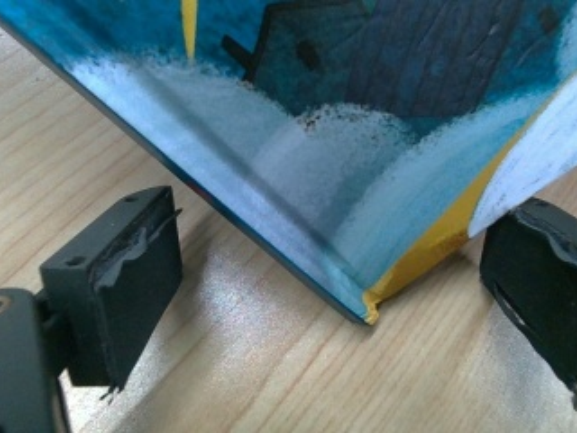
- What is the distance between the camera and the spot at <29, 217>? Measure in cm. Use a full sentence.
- The spot at <29, 217> is at a depth of 10.7 centimeters.
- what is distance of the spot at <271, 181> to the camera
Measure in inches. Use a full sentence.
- Relative to the camera, the spot at <271, 181> sits at a depth of 3.0 inches.
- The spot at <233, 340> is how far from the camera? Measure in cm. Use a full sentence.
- The spot at <233, 340> appears at a camera distance of 9.7 centimeters.
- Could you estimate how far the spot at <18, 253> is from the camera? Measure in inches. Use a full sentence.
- Relative to the camera, the spot at <18, 253> sits at a depth of 4.1 inches.
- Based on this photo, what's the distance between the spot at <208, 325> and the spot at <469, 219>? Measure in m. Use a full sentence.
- Between the spot at <208, 325> and the spot at <469, 219>, the distance is 0.065 meters.
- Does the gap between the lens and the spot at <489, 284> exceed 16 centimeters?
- No
